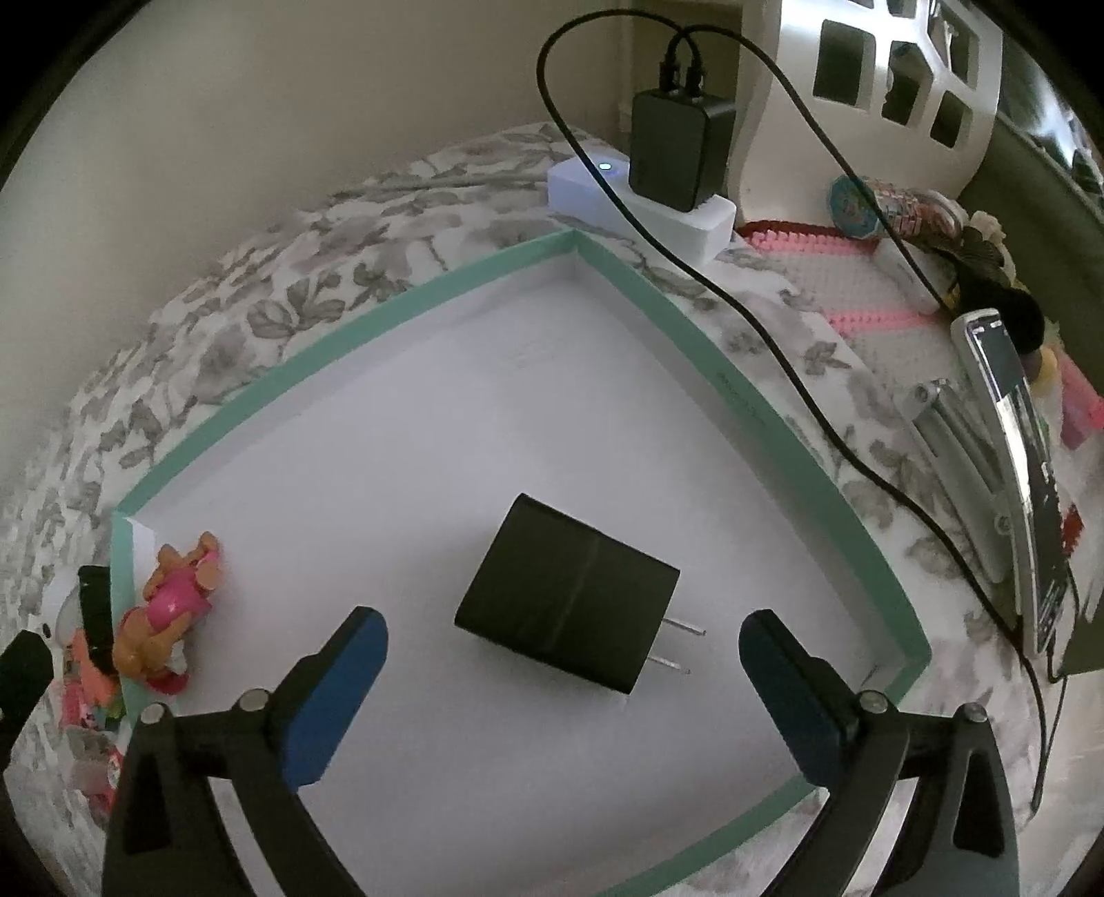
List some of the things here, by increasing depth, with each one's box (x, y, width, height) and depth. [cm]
- black power adapter: [455, 494, 225, 200]; 11.1 cm
- white tray: [112, 231, 818, 666]; 16.1 cm
- white power strip: [547, 155, 189, 113]; 19.2 cm

